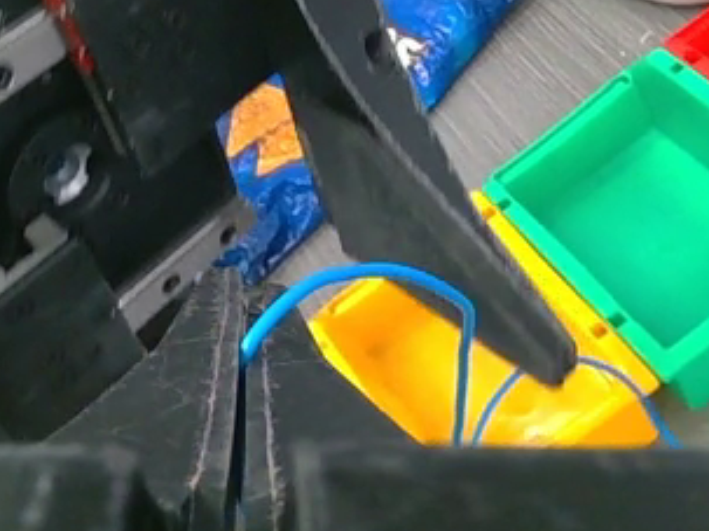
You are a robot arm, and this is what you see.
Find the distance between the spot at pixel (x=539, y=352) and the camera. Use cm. 20.5 cm
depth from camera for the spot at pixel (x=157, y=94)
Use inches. 7.3 in
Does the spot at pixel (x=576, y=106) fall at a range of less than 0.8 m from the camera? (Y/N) Y
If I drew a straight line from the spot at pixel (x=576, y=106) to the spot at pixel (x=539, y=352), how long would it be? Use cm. 41.7 cm
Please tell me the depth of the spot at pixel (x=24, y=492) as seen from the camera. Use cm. 3.4 cm
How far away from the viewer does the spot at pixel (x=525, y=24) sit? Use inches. 25.2 in
